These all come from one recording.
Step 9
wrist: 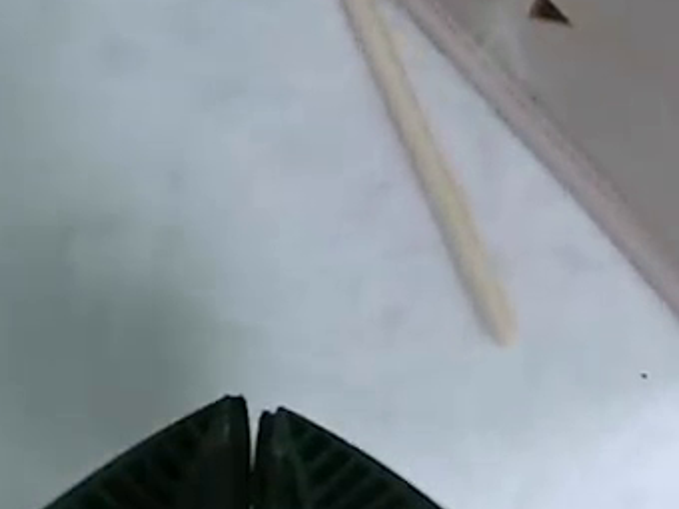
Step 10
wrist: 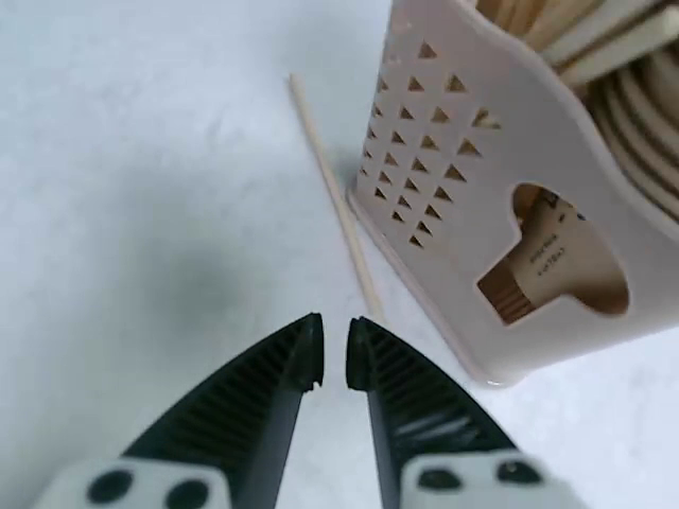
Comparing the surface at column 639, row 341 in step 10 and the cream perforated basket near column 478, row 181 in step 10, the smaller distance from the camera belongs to the cream perforated basket near column 478, row 181 in step 10.
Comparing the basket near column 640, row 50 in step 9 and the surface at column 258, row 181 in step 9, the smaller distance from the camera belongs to the basket near column 640, row 50 in step 9.
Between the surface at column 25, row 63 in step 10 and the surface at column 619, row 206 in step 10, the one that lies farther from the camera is the surface at column 25, row 63 in step 10.
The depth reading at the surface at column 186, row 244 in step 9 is one hundred ninety millimetres.
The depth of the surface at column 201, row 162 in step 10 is two hundred eighty millimetres.
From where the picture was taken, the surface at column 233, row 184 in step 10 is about two hundred seventy-seven millimetres away.
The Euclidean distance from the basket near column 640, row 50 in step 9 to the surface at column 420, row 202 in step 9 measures fifty-six millimetres.
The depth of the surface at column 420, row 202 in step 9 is one hundred ninety-seven millimetres.
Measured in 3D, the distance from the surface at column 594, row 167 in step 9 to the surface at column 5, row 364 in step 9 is one hundred thirty millimetres.
